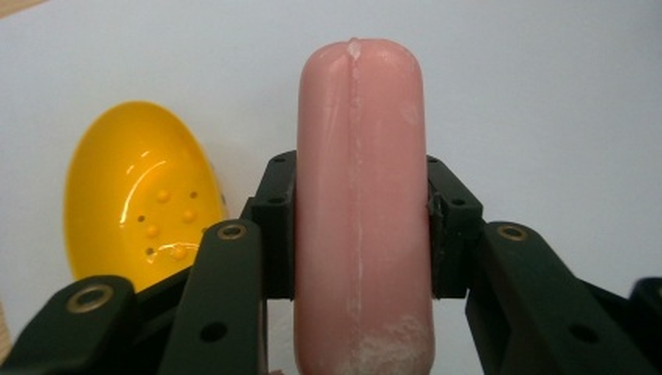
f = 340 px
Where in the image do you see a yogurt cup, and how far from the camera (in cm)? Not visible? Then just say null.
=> null
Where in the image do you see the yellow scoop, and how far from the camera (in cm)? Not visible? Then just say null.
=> 141,203, 19.5 cm
